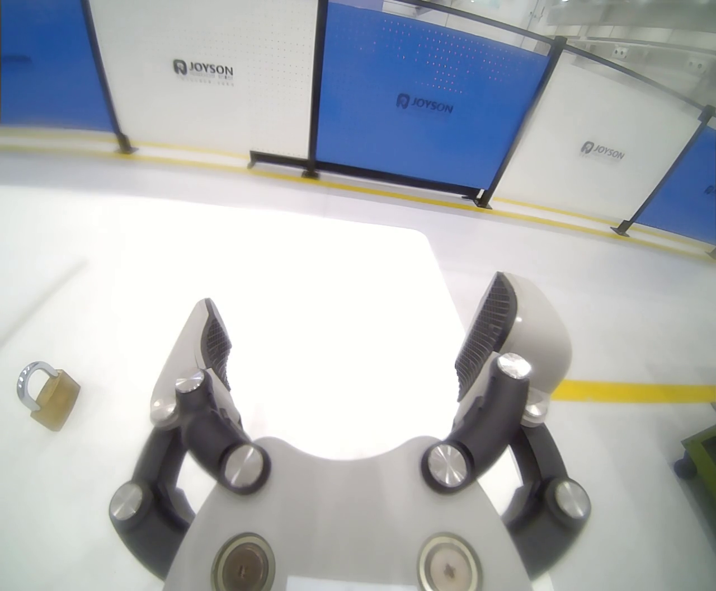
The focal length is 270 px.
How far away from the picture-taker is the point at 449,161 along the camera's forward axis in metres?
1.96

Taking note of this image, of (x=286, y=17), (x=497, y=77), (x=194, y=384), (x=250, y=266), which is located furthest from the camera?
(x=497, y=77)

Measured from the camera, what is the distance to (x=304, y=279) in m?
0.40

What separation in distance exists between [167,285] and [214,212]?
187 millimetres

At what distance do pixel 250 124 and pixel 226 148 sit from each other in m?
0.28

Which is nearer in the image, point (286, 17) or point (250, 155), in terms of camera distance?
point (286, 17)

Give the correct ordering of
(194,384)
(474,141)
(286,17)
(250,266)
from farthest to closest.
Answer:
1. (474,141)
2. (286,17)
3. (250,266)
4. (194,384)

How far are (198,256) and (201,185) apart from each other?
1.65 m

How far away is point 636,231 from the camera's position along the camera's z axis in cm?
231.1

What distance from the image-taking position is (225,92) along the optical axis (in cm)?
168.8

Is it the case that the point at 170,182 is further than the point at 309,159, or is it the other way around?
the point at 309,159

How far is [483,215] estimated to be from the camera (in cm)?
205.3

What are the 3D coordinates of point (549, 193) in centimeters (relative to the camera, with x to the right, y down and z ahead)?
(156.9, -70.9, 212.3)

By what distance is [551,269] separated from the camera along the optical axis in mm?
1679

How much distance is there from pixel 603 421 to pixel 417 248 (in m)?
1.17

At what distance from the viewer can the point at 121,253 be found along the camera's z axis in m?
0.38

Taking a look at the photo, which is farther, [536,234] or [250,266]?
[536,234]

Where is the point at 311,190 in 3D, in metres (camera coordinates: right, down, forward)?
(-0.319, -0.645, 1.902)

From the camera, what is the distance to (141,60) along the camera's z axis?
153.1 cm

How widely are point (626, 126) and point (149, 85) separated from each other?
3.27 meters

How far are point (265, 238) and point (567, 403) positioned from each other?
127.4 centimetres

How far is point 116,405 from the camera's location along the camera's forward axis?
0.24 metres

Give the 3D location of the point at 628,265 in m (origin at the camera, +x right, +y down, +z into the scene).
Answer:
(2.021, -0.111, 1.876)
